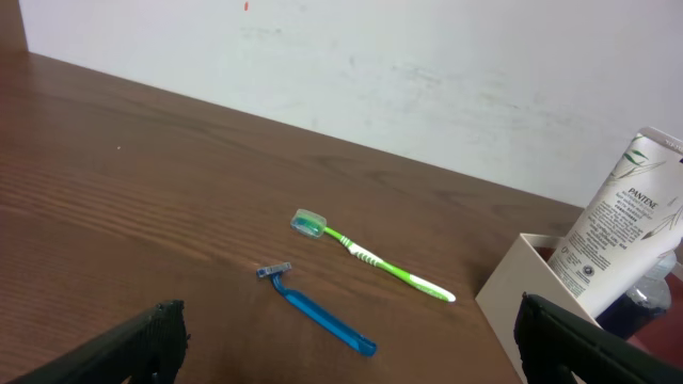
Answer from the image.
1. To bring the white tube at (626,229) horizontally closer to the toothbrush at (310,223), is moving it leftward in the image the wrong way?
No
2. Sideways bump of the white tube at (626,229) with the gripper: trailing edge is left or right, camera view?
Left
